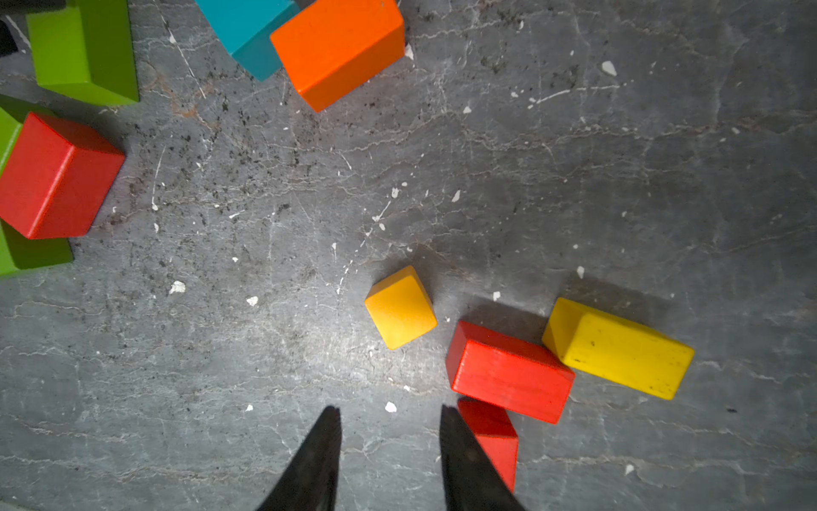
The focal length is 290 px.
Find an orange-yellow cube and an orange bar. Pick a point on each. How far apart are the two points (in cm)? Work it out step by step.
Orange-yellow cube: pixel (398, 304), depth ~ 15.0 cm
Orange bar: pixel (341, 41), depth ~ 13.4 cm
Offset across the image ~ 12.0 cm
Depth offset = 15.0 - 13.4 = 1.6 cm
Straight-line distance = sqrt(offset across the image**2 + depth offset**2) = sqrt(12.0**2 + 1.6**2) = 12.1 cm
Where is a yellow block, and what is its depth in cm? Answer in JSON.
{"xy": [608, 346], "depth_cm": 14.7}
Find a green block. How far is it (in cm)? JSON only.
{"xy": [81, 36], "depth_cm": 14.1}
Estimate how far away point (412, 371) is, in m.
0.186
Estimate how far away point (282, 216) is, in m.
0.178
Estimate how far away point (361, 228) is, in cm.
17.6
